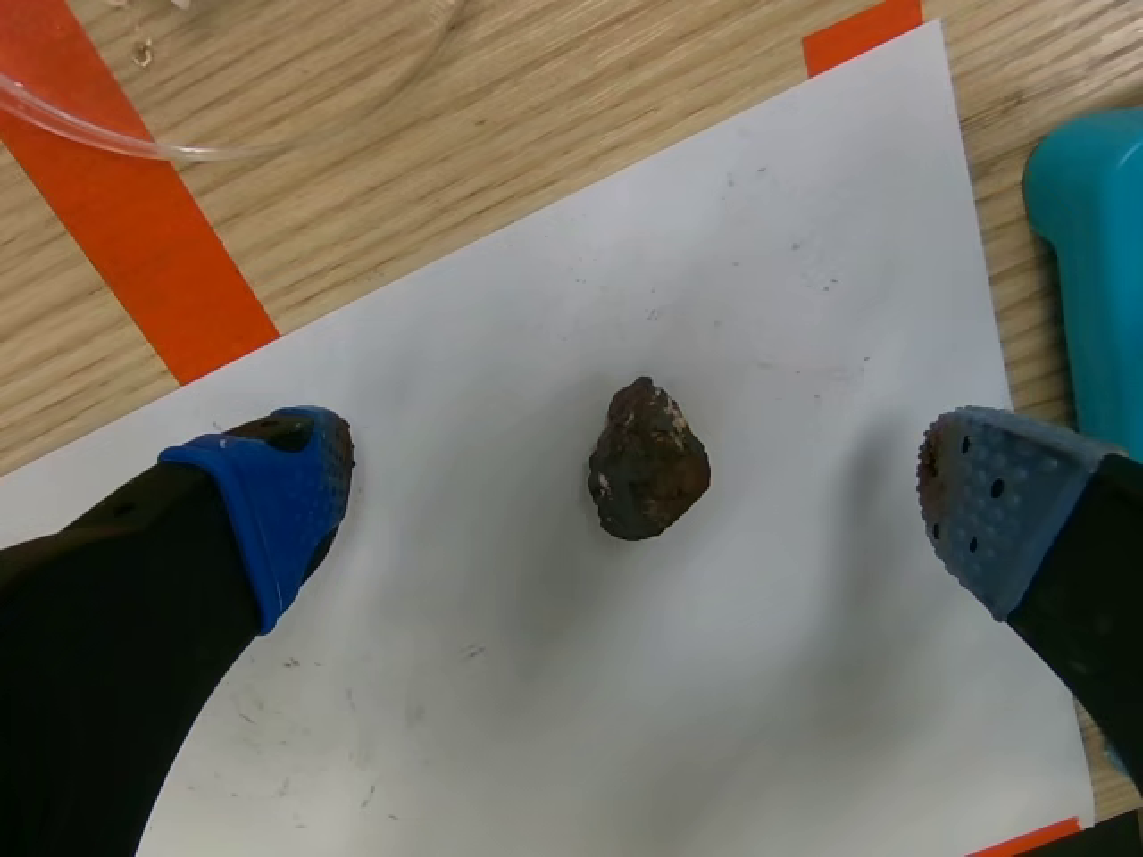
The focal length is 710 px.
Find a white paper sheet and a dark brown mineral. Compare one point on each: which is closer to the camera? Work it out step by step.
White paper sheet: pixel (534, 713), depth ≈ 15.7 cm
Dark brown mineral: pixel (647, 463), depth ≈ 11.3 cm
Compare the depths: 11.3 < 15.7
Closer to the camera: dark brown mineral
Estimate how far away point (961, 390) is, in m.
0.136
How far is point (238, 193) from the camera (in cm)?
11.0
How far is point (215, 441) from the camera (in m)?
0.086
